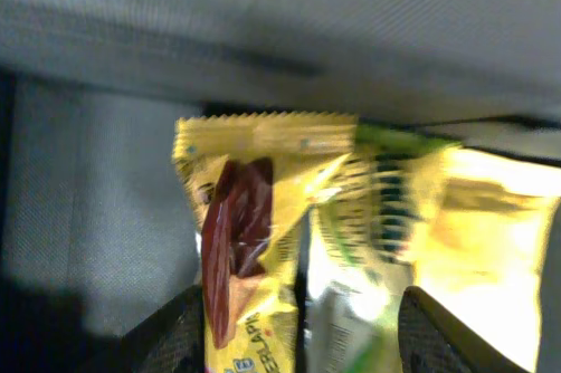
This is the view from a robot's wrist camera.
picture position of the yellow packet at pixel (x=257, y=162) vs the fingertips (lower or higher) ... Higher.
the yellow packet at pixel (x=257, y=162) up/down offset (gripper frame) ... 3.5 centimeters up.
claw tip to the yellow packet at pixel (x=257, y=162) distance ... 3.9 centimeters.
